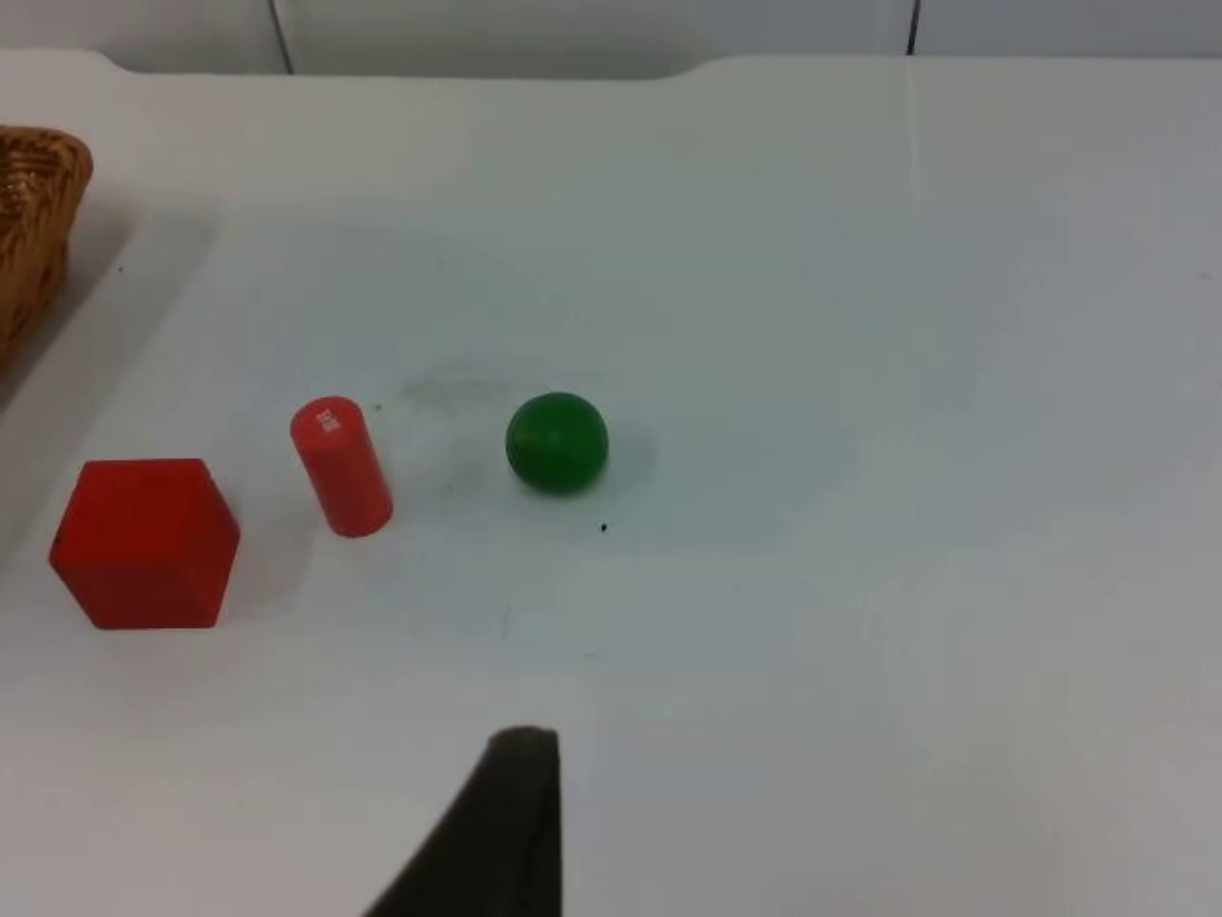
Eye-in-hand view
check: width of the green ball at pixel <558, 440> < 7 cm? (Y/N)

Y

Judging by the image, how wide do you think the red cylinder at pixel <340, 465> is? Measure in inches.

1 in

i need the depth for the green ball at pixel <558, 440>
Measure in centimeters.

49 cm

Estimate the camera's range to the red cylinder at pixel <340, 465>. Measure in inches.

19 in

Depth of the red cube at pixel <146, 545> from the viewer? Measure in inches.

17 in

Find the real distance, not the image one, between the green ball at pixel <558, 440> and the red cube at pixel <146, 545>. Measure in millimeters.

166 mm

